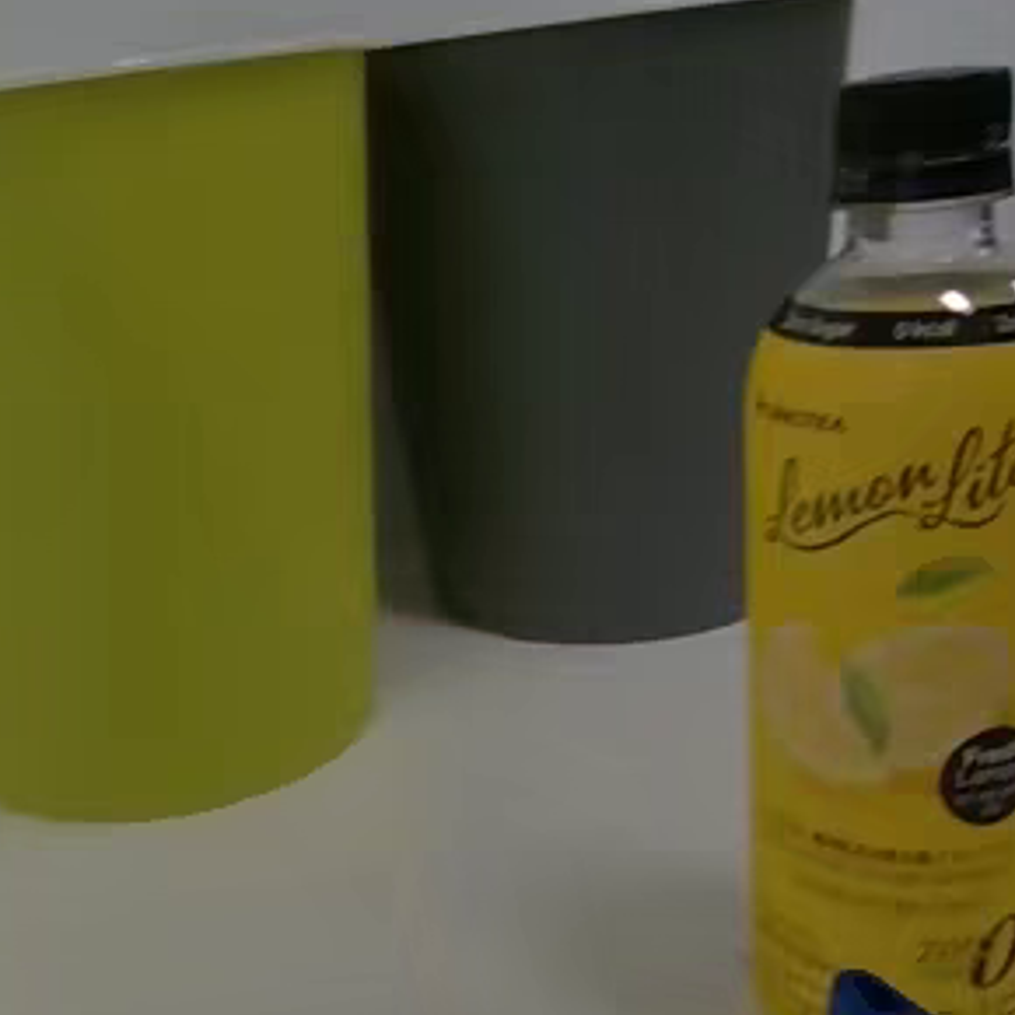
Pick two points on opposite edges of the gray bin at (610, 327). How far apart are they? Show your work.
Physical size ≈ 22.6 cm
Opposite edges: (610, 19), (610, 642)
Apparent size = 642 − 19 = 623 px
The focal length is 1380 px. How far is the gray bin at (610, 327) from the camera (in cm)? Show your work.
Distance = focal length × physical size / apparent size = 1380 × 22.6 / 623 = 50.1 cm
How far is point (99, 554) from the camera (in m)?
0.41
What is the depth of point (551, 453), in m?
0.51
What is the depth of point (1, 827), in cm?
45.9
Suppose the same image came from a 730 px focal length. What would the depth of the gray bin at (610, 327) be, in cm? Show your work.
Distance = focal length × physical size / apparent size = 730 × 22.6 / 623 = 26.5 cm
